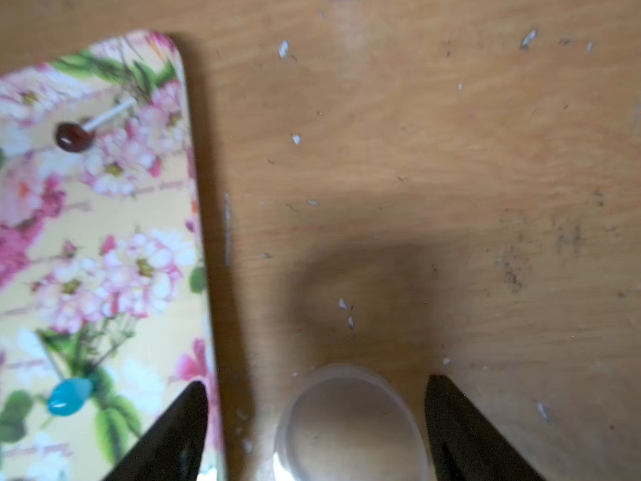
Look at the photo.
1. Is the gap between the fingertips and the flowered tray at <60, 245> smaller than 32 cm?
yes
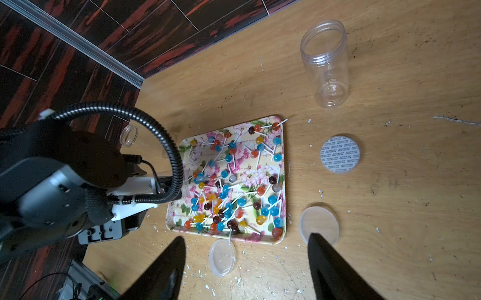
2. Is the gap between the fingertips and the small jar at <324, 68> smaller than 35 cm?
yes
